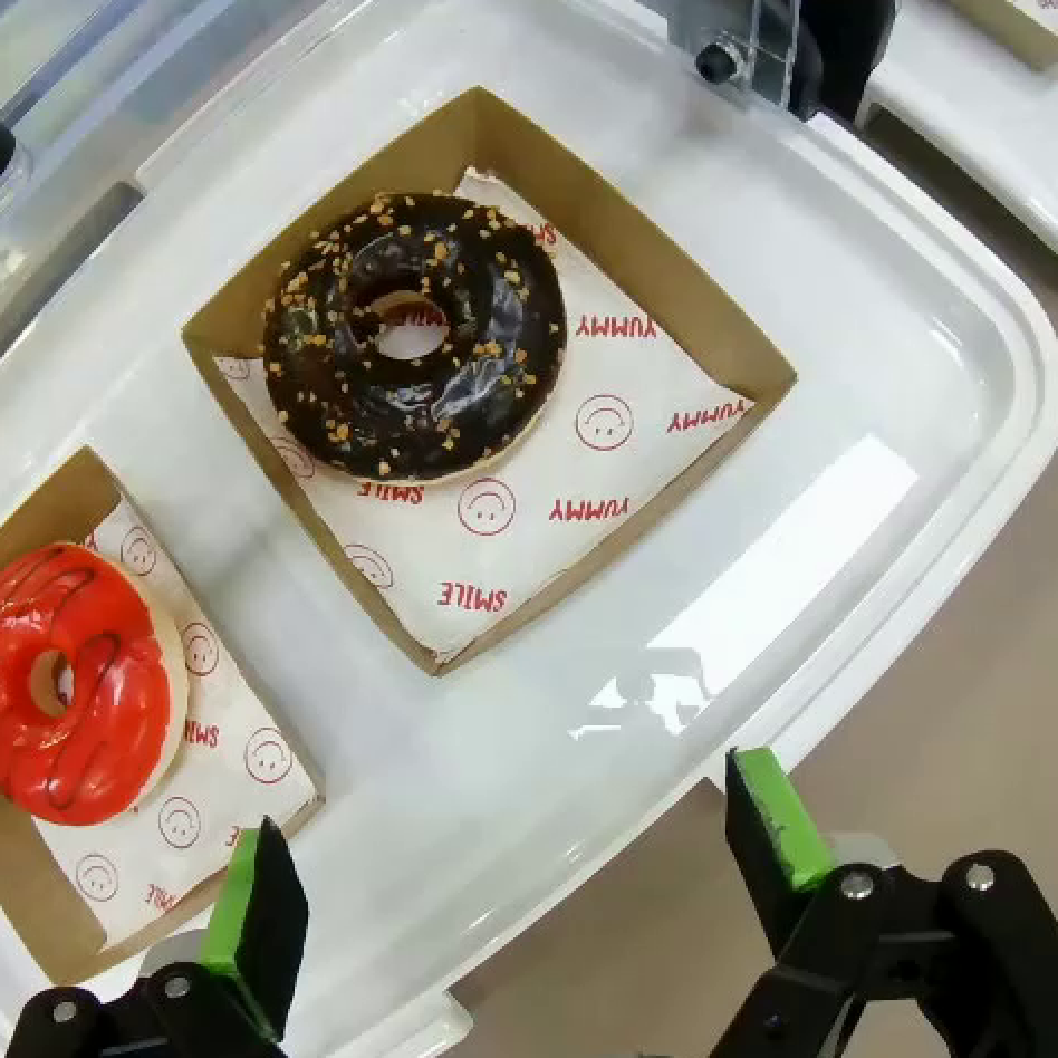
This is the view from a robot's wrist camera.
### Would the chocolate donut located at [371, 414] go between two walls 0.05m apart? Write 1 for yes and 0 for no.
0

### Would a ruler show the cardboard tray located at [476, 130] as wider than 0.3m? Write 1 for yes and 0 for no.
0

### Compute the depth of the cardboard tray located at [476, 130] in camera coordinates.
Seen from the camera, the cardboard tray located at [476, 130] lies at a depth of 0.246m.

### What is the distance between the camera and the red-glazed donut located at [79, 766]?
Relative to the camera, the red-glazed donut located at [79, 766] sits at a depth of 0.238m.

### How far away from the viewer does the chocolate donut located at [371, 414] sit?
From the lens, the chocolate donut located at [371, 414] is about 0.227m away.

